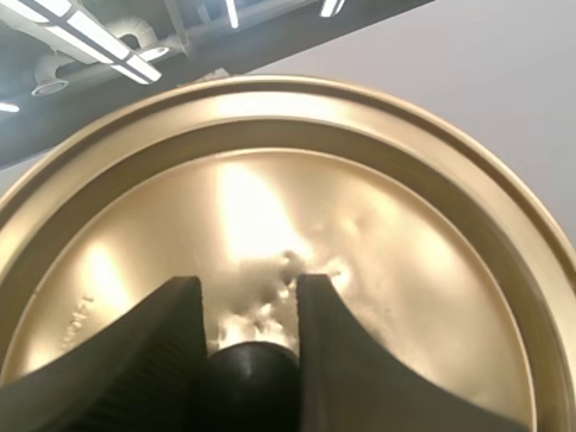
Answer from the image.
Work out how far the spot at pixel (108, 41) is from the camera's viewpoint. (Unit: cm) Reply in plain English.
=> Seen from the camera, the spot at pixel (108, 41) lies at a depth of 355.4 cm.
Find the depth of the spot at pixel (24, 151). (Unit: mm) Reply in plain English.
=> The spot at pixel (24, 151) has a depth from the camera of 4242 mm.
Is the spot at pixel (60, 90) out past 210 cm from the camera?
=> Yes.
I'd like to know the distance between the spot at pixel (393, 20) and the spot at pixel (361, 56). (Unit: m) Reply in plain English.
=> The spot at pixel (393, 20) and the spot at pixel (361, 56) sit about 0.042 m from each other.
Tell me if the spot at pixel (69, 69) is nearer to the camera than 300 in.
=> Yes.
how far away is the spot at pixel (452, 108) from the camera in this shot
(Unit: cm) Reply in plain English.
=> Measured from the camera, the spot at pixel (452, 108) is 46.9 cm away.
